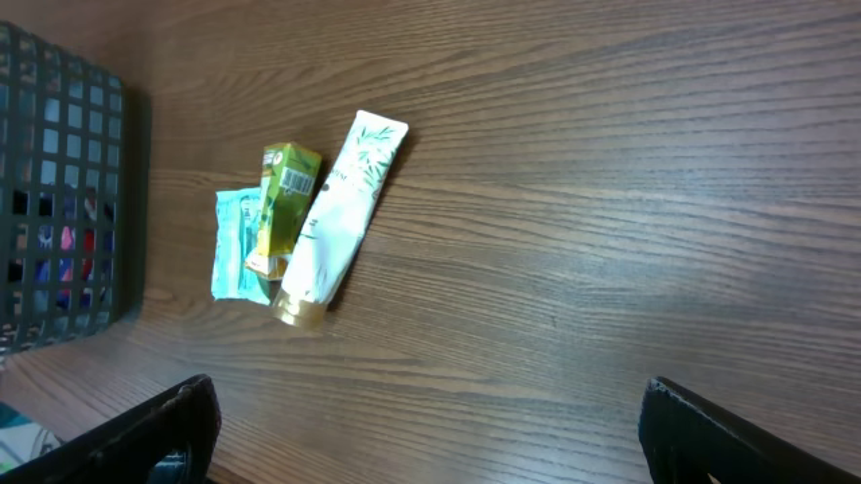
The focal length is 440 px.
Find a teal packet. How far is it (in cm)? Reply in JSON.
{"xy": [237, 284], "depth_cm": 46.6}
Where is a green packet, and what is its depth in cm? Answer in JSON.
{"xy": [293, 160], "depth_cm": 42.1}
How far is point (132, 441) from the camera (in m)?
0.07
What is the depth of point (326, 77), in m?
0.47
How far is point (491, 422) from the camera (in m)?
0.36
